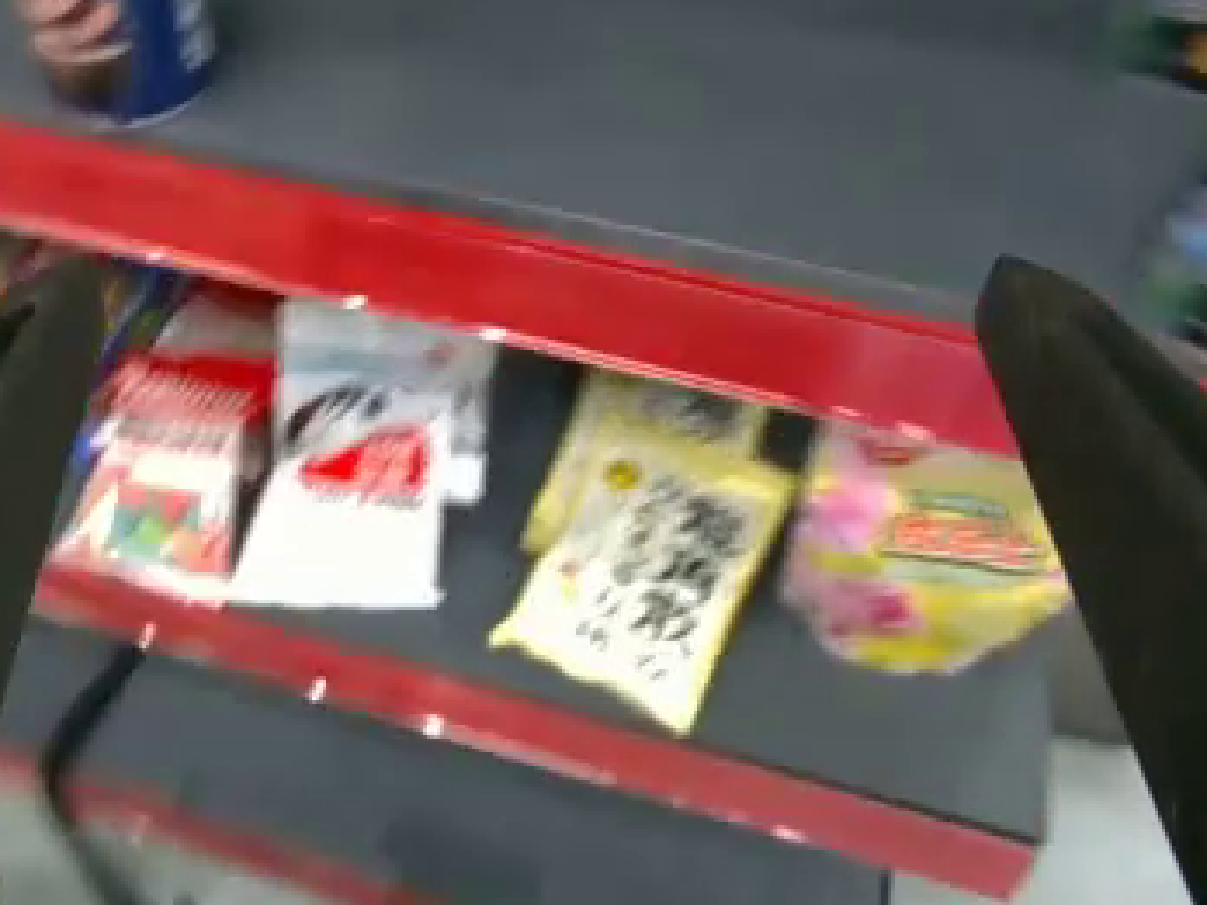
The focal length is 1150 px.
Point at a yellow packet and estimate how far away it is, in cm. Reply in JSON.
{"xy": [632, 598], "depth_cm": 70.7}
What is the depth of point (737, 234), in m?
0.365
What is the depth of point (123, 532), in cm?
76.8
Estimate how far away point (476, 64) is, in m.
0.431
